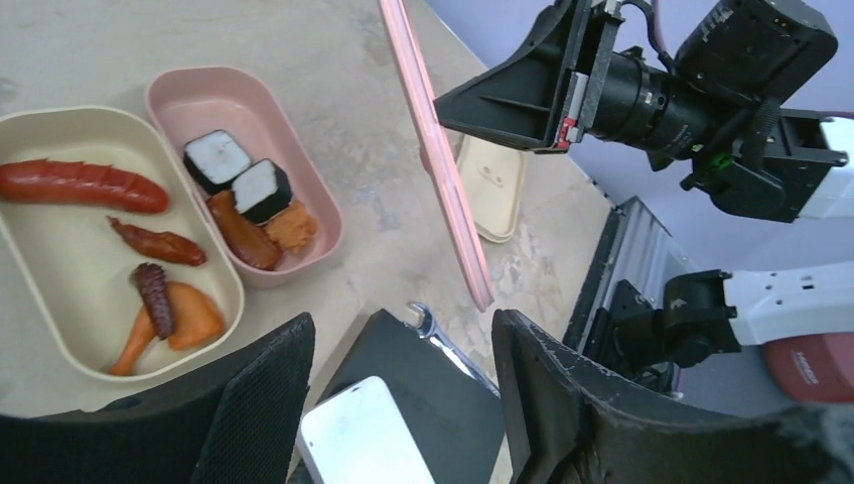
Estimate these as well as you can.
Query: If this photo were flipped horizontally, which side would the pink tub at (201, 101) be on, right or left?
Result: right
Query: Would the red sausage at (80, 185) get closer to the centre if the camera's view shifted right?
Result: no
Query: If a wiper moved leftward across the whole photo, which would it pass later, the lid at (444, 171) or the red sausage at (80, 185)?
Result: the red sausage
